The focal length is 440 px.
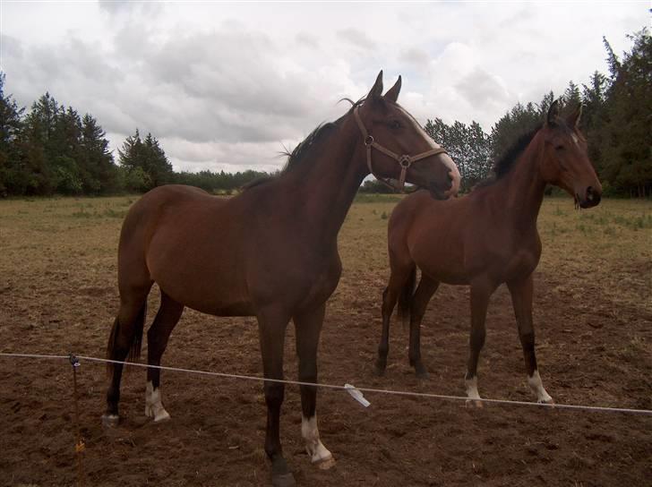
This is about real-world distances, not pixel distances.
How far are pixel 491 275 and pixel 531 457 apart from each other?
64.4 inches

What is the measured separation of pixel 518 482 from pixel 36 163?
5159 centimetres

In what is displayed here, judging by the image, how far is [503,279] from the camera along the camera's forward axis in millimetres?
4266

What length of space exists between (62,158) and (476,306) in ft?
190

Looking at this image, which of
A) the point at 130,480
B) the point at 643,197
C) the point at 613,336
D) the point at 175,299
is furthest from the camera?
the point at 643,197

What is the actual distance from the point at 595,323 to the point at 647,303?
5.33 ft

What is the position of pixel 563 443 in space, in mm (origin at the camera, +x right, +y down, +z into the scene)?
(1827, 1538, 3363)

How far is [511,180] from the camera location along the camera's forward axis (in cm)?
438

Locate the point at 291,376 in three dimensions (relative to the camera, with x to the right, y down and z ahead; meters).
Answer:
(-0.38, 1.47, 4.85)

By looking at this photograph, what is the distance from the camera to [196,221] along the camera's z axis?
3.54m

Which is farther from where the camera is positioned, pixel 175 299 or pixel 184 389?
pixel 184 389

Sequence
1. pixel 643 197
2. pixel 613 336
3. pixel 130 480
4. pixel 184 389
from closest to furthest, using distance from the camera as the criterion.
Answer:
1. pixel 130 480
2. pixel 184 389
3. pixel 613 336
4. pixel 643 197

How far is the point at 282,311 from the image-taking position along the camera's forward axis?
2936 mm

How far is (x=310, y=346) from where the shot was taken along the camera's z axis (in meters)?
3.21

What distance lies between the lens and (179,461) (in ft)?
10.4

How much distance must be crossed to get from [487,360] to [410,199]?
7.28 feet

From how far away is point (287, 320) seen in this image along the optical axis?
9.75ft

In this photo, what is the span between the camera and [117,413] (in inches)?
151

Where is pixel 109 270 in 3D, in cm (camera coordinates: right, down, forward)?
(-485, 61, 981)

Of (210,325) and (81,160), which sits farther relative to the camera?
(81,160)

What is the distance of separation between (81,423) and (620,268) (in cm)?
1015

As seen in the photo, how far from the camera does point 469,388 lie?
4242 millimetres

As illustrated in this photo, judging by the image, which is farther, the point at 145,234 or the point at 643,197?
the point at 643,197
